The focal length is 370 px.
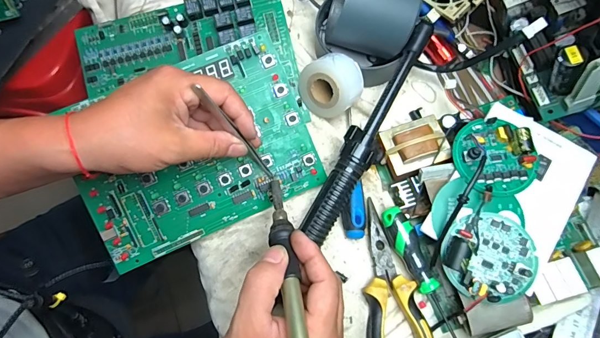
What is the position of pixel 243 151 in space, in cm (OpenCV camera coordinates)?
(-4.8, -1.5, 31.2)

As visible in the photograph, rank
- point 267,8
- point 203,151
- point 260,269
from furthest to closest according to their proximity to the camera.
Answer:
point 267,8
point 203,151
point 260,269

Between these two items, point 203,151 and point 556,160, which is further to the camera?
point 556,160

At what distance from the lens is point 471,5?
37.6cm

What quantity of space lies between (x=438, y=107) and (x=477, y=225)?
14.1cm

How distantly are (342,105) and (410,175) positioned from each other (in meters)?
0.10

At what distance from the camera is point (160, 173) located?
1.134 ft

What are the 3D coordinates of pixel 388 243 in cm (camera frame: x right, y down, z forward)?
(8.2, 6.9, 35.4)

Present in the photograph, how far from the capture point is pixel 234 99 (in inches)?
11.28

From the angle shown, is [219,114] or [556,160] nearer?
[219,114]

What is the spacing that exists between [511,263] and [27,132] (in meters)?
0.38

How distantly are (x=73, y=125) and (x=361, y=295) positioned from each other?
0.908 feet

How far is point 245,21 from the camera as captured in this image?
383mm

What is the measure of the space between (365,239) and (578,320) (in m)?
0.19

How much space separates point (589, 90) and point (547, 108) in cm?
3.5

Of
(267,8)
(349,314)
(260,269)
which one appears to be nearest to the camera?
(260,269)

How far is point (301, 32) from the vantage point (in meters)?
0.43

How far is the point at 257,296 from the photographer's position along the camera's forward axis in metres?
0.25

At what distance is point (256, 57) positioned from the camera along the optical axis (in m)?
0.35

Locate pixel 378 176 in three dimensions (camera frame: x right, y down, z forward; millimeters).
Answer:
(79, 7, 380)

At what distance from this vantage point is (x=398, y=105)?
413 millimetres

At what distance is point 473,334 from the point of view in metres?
0.32
